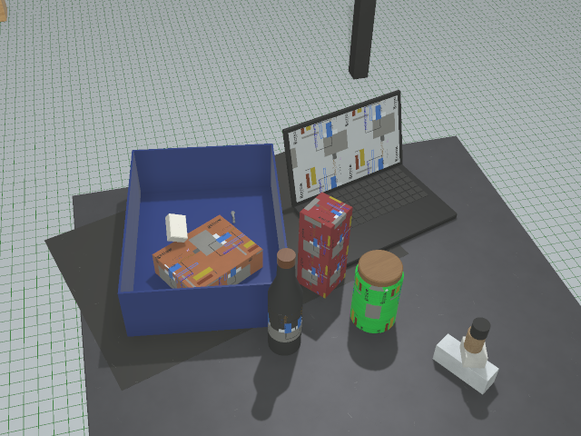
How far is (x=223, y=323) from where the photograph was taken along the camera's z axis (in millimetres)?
1278

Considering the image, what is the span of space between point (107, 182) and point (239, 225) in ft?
4.954

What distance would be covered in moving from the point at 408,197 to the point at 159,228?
1.804 ft

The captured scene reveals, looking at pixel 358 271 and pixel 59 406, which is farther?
pixel 59 406

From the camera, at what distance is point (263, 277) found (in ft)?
4.535

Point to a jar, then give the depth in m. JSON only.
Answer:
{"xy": [377, 291], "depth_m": 1.204}

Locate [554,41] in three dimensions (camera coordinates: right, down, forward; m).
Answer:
(1.422, -0.952, 3.760)

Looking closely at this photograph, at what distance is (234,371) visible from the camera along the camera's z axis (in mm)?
1226

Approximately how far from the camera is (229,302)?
1.239 meters

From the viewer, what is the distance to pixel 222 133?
10.183 ft

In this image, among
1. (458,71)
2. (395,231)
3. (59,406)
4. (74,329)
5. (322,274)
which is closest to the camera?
(322,274)

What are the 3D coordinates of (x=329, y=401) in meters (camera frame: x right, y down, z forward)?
(0.066, 0.311, 1.186)

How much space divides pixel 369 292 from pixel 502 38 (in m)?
2.960

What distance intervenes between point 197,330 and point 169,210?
1.107 ft

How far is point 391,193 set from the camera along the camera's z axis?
1.559m

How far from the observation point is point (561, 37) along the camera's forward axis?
379.0 cm

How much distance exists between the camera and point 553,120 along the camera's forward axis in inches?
126.99

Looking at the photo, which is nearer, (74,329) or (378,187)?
(378,187)

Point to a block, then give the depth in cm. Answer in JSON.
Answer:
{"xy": [454, 364], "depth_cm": 121.6}
